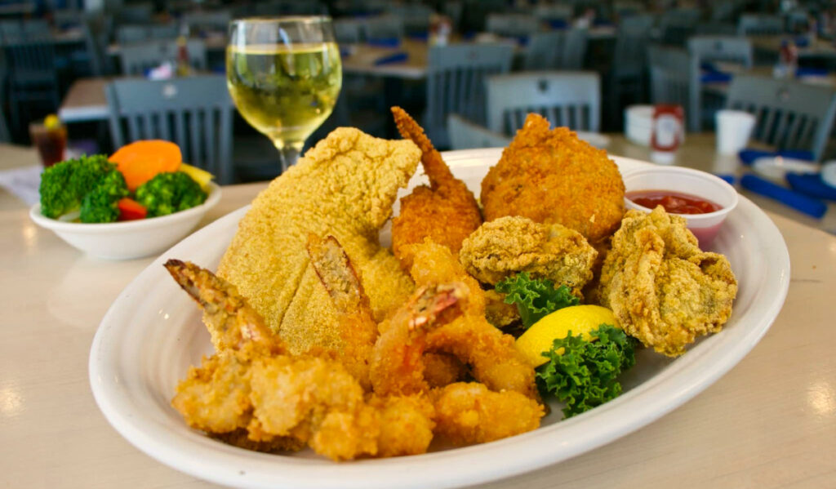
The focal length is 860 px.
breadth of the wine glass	72 millimeters
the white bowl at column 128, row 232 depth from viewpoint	499 millimeters
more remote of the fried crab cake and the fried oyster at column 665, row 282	the fried crab cake
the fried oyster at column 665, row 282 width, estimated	64 millimeters
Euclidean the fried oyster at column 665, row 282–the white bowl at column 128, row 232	302 millimeters
